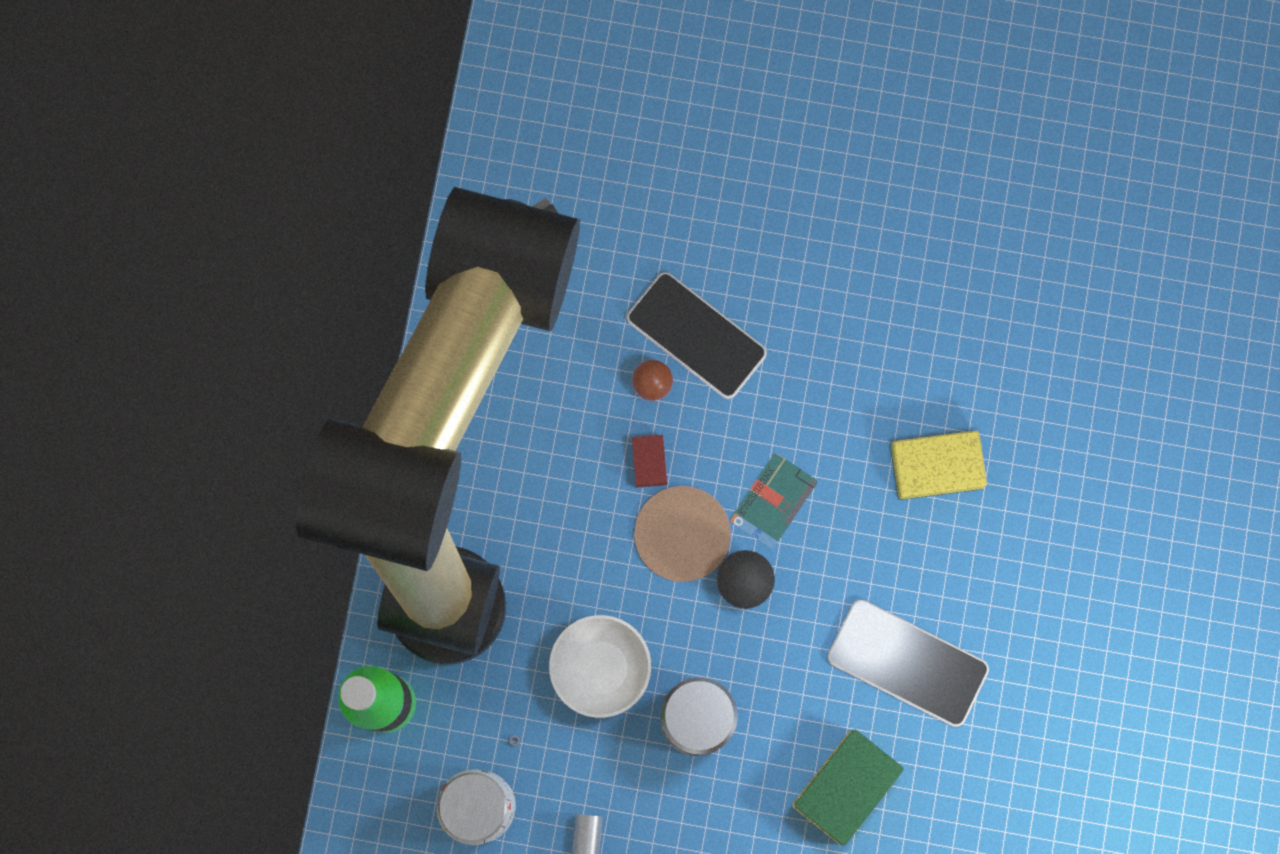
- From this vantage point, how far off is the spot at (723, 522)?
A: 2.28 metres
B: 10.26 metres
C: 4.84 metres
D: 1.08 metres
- A
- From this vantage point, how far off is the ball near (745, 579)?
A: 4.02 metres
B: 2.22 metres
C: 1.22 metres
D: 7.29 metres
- B
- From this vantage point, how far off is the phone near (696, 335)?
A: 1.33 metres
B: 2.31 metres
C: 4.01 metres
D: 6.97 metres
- B
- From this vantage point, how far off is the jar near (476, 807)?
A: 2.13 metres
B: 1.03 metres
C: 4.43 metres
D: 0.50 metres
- A
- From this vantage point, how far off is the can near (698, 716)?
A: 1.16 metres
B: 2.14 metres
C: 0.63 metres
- B
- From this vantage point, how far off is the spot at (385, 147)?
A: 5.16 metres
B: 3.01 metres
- B
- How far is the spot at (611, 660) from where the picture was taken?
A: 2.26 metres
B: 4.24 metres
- A
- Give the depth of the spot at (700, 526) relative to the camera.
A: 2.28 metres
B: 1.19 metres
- A
